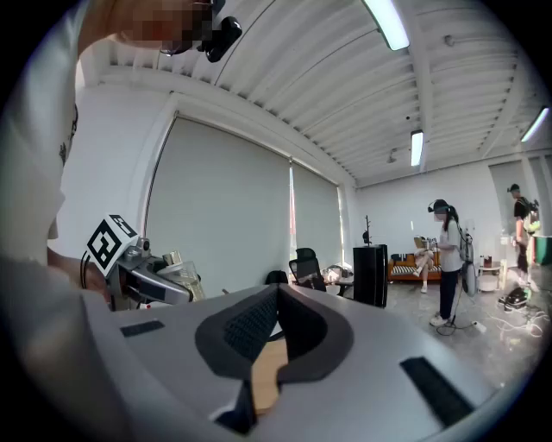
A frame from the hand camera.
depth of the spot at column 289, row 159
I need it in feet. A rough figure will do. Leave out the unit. 7
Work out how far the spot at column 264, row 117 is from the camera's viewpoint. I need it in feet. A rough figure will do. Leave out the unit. 5
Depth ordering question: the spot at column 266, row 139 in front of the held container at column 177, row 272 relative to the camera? no
